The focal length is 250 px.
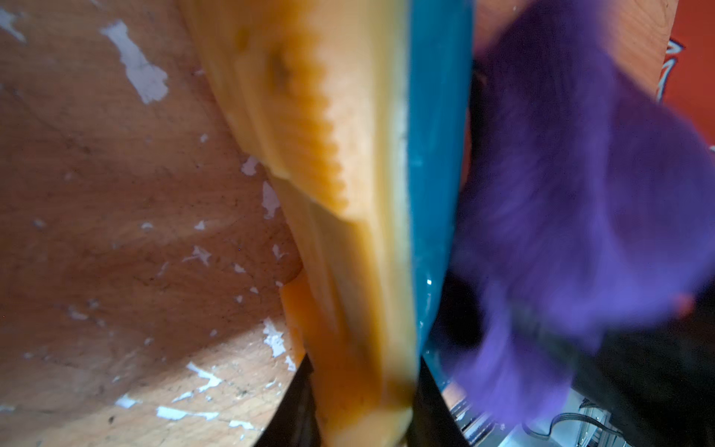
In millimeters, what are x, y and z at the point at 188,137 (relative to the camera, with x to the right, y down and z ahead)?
(-57, -24, 83)

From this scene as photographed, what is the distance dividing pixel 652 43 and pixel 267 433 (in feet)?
1.81

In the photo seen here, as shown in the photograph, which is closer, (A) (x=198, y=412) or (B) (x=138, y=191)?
(B) (x=138, y=191)

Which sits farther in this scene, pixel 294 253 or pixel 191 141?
pixel 294 253

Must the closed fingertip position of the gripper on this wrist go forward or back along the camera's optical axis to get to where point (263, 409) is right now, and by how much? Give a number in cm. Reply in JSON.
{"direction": "forward", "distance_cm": 2.3}

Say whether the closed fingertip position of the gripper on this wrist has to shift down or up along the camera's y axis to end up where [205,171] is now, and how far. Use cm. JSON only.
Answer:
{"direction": "up", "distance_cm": 6.5}

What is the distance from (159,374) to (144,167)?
70 millimetres

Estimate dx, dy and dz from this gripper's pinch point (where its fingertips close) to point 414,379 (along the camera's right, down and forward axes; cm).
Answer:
(1.5, -0.6, -2.3)

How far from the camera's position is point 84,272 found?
0.247 ft

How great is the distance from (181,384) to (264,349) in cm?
3.1

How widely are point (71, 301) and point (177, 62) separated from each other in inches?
2.95

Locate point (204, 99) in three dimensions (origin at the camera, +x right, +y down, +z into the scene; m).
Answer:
(-0.052, -0.036, 0.083)

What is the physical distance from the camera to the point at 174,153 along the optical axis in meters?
0.08

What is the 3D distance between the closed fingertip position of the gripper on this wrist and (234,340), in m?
0.05

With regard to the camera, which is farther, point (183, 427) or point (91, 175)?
point (183, 427)

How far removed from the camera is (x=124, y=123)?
0.07 metres

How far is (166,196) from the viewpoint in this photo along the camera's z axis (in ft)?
0.27

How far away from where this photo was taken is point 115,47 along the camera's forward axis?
7.0cm

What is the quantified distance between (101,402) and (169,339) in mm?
25

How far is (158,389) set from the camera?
3.64 inches

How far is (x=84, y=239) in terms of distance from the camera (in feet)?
0.24

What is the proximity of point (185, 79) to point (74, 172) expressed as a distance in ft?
0.13

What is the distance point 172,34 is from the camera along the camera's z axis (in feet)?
0.25

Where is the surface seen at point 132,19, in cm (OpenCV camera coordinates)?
(-6.5, -5.2, 7.0)

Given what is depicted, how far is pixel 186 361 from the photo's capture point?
0.10 meters
